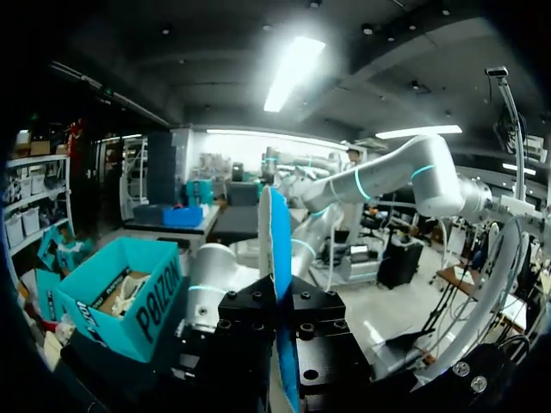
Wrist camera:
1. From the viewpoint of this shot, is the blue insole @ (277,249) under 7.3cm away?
no
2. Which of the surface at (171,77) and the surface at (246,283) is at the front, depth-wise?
surface at (246,283)
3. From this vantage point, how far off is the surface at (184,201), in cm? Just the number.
187.4
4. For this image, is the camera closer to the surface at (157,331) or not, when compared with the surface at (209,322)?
no
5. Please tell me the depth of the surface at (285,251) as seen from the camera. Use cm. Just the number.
9.9
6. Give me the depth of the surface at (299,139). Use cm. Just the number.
499.9
